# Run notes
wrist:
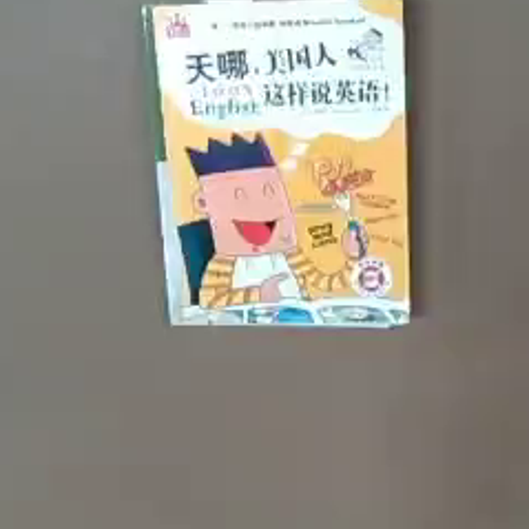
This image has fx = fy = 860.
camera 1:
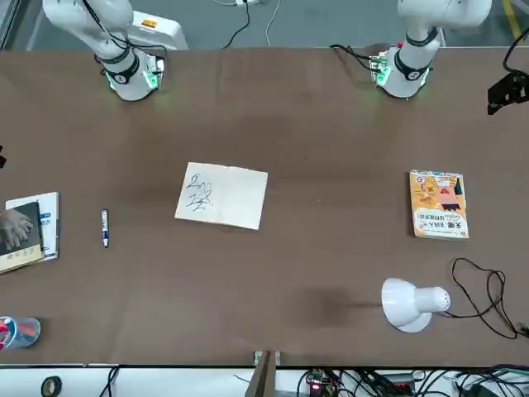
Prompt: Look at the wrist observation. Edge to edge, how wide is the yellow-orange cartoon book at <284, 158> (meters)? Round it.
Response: The yellow-orange cartoon book at <284, 158>: about 0.18 m.

